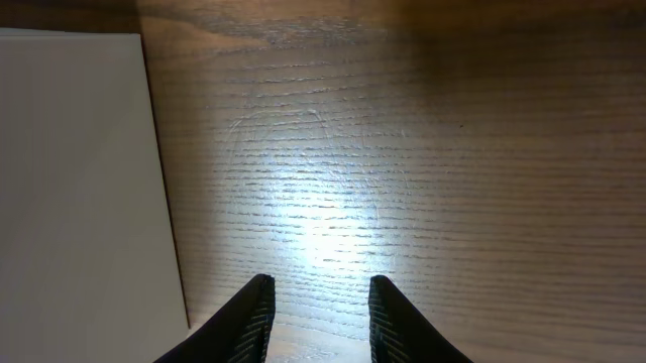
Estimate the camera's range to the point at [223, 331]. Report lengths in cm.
About 6.6 cm from the camera.

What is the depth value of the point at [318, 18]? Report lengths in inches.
It's roughly 5.1 in from the lens.

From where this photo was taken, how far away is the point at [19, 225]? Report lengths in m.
That's 0.108 m.

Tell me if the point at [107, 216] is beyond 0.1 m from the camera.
yes

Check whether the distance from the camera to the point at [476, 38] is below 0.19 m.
yes

